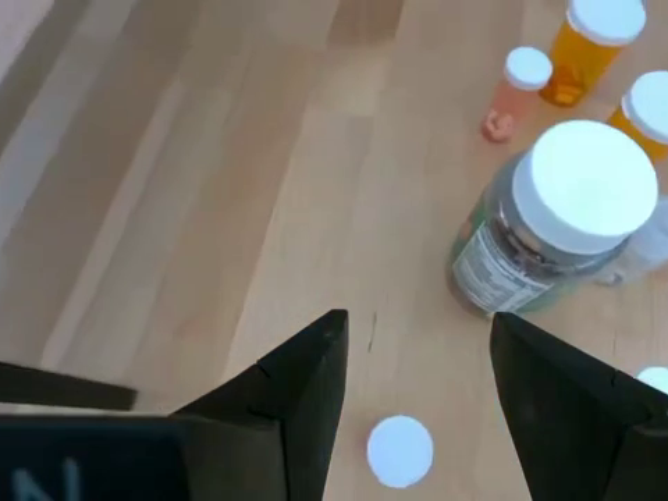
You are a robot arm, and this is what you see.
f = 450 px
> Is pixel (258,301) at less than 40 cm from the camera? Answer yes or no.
Yes
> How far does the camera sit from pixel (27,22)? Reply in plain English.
Along the camera's viewing axis, pixel (27,22) is 14.0 cm out.
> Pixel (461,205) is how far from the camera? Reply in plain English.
Looking through the camera, pixel (461,205) is about 27.8 cm away.
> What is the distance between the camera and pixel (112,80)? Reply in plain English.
Along the camera's viewing axis, pixel (112,80) is 31.2 cm out.
